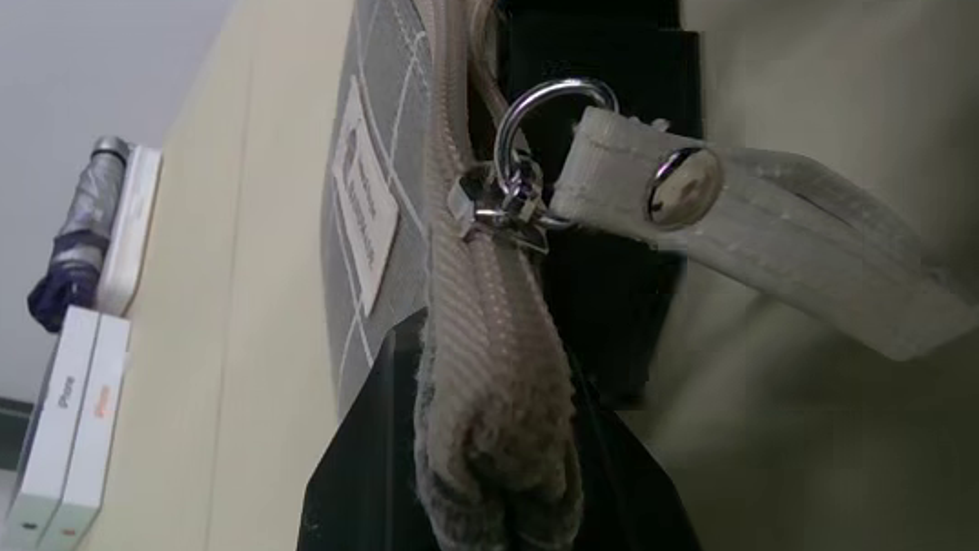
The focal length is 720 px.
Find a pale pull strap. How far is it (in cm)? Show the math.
Pixel: (790, 228)
Opposite edges: (753, 285), (806, 159)
Apparent size = √((806 − 753)² + (285 − 159)²) = 137 px
True size ≈ 1.2 cm
Depth = focal length × true size / apparent size = 720 × 1.2 / 137 = 6.3 cm
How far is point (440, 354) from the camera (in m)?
0.061
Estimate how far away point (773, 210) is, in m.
0.065
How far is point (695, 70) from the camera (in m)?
0.095
